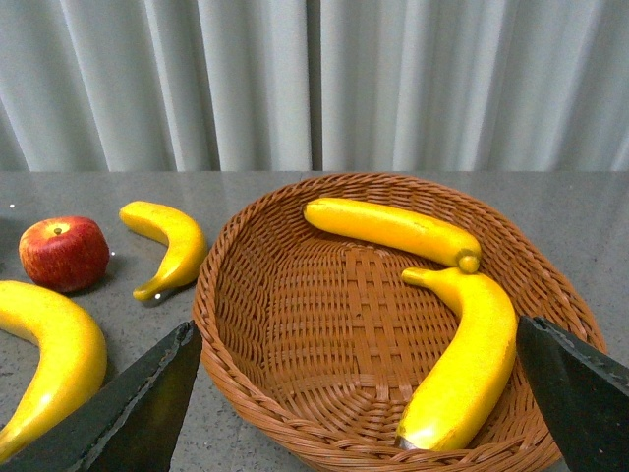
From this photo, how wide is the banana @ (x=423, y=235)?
1.5 inches
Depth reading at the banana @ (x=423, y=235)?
14.3 inches
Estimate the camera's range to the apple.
13.6 inches
